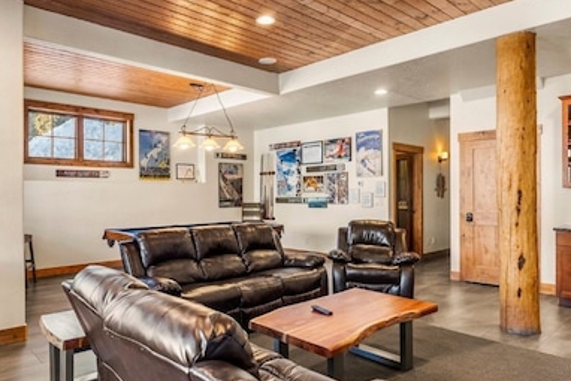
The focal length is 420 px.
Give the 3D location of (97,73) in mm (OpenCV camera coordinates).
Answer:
(-2583, -1600, 5502)

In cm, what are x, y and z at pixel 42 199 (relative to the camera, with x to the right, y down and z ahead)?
(-385, 14, 629)

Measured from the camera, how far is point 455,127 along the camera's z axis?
6.55 meters

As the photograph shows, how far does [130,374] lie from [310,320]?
4.74 feet

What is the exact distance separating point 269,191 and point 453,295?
15.5 ft

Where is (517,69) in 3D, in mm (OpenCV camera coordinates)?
(2042, -1086, 4023)

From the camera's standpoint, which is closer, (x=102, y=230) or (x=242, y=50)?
(x=242, y=50)

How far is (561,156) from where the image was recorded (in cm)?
562

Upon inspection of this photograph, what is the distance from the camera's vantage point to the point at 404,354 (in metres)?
3.19

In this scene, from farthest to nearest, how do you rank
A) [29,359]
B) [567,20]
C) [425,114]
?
[425,114] > [567,20] > [29,359]

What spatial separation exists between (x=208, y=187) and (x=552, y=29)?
21.0 ft

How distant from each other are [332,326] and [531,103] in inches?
113

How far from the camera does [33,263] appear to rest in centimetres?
597

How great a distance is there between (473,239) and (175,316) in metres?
5.81

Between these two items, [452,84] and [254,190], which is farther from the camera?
[254,190]

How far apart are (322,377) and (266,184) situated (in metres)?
7.67

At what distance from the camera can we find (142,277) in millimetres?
3738

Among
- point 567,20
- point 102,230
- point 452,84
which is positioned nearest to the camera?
point 567,20

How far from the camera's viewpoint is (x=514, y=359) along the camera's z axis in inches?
137

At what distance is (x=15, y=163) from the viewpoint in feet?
11.3

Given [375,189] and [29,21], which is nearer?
[29,21]

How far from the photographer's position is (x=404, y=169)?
8.26 meters

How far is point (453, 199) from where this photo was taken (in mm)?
6656
